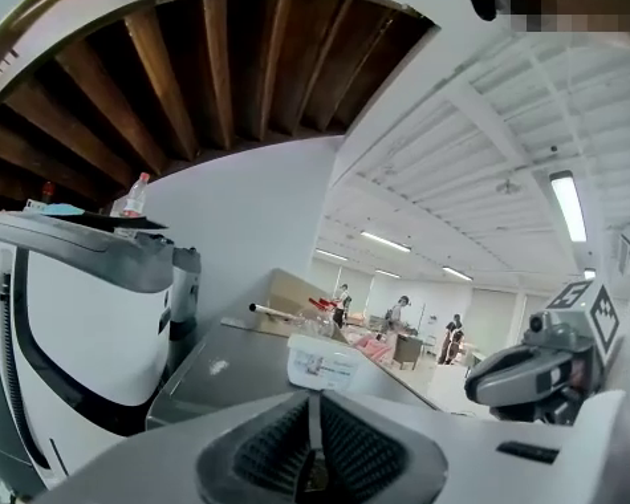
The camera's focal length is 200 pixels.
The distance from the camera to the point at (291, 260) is 1.7 m.
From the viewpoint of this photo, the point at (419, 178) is 2.3 m away.
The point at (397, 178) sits 2.4 m from the camera.
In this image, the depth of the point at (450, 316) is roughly 4.6 m.
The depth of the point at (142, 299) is 0.4 m.
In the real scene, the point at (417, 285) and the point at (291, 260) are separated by 4.8 m, point to point.
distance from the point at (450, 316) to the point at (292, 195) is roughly 5.3 m
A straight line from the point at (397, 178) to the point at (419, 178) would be 0.3 m long.
